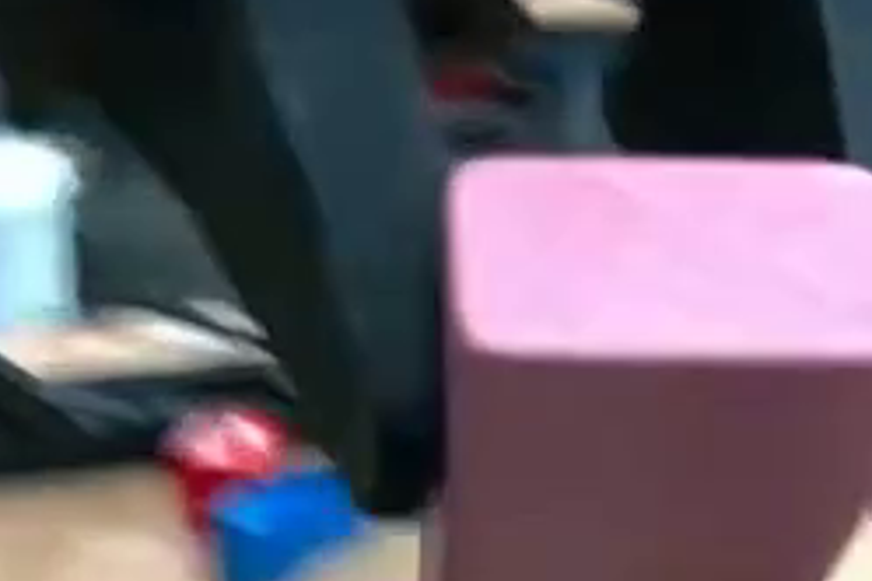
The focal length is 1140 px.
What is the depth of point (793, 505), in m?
0.062
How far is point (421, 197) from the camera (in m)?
0.069
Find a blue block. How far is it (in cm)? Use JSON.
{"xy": [281, 519], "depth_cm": 42.4}
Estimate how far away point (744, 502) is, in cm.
6.2
